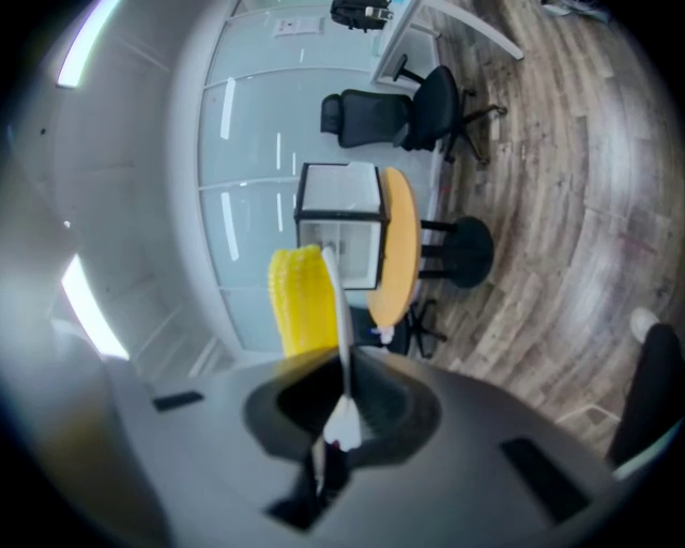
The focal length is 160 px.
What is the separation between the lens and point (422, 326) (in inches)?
57.61

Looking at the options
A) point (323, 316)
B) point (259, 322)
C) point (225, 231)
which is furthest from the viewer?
point (259, 322)

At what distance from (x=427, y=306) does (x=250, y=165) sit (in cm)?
208.1

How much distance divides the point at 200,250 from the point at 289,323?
1937 millimetres

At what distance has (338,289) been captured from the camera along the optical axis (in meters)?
0.104

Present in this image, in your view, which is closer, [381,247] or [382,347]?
[381,247]

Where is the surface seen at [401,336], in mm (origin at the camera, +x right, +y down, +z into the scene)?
(499, 579, 1313)

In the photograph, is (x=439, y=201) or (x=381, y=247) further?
(x=439, y=201)

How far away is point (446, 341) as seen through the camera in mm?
1186

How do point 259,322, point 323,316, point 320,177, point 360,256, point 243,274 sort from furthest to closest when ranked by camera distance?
point 259,322 → point 243,274 → point 360,256 → point 320,177 → point 323,316

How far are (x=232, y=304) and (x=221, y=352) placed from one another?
0.902m

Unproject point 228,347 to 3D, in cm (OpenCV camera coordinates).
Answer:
(-168.7, 111.4, 191.2)

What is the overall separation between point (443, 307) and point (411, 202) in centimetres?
112.2

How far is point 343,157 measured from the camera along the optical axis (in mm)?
1142

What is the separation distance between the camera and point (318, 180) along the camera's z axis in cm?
76.5

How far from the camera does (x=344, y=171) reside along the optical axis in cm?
78.8

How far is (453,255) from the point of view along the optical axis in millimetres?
827

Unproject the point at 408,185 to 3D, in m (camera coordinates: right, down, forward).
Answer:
(0.246, -0.330, 0.560)

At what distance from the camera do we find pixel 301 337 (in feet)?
0.355

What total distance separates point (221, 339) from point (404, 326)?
237.6 centimetres

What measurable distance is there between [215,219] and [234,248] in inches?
13.26

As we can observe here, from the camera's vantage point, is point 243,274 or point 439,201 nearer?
point 439,201

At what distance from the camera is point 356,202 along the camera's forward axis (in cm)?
70.4
